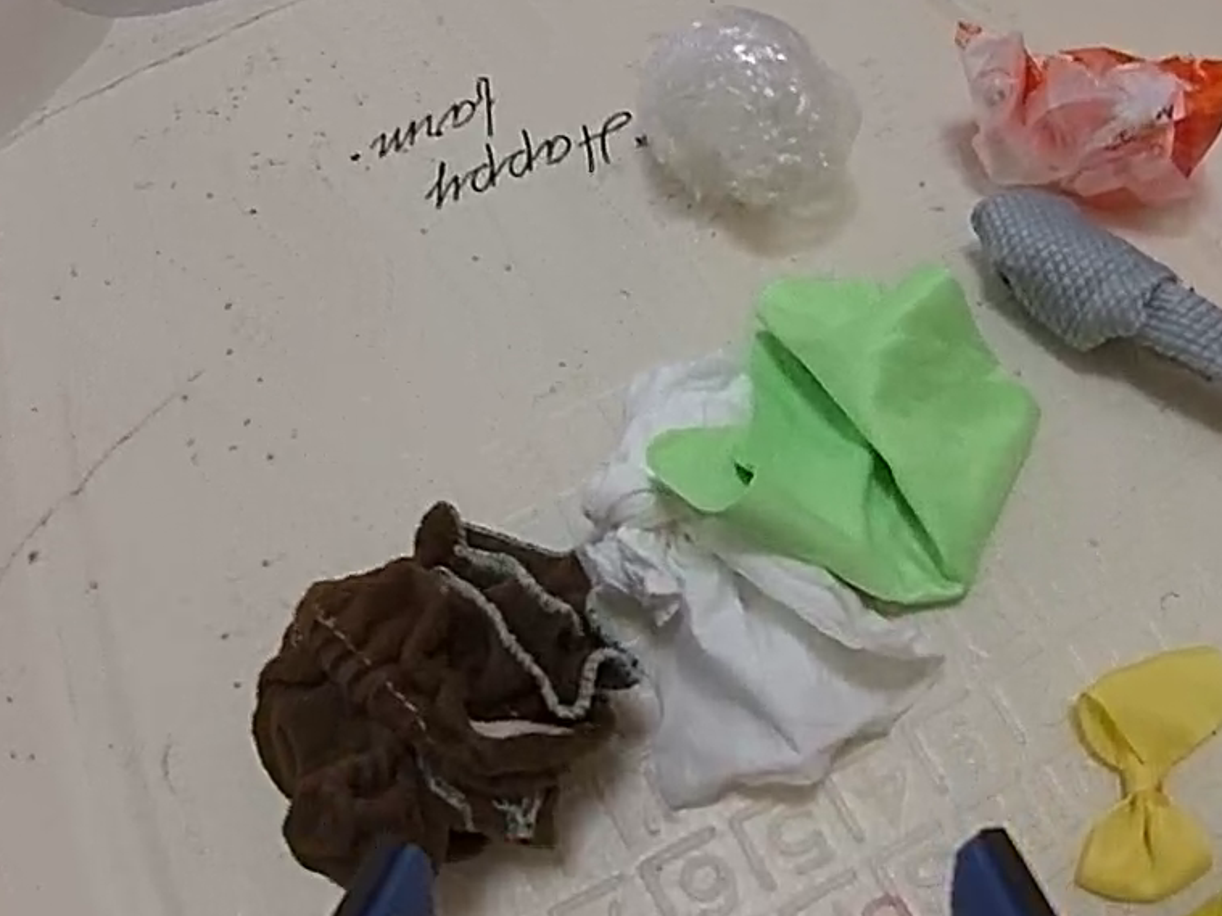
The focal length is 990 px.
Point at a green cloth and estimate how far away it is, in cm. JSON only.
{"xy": [886, 441], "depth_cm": 24.9}
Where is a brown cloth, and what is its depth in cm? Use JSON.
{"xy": [429, 696], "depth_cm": 18.8}
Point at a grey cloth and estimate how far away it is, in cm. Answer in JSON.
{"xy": [1073, 274], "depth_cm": 26.7}
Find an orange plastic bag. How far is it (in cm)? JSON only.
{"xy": [1090, 121], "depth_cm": 27.1}
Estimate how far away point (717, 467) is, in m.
0.229
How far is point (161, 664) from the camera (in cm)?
25.7
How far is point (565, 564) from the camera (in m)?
0.235
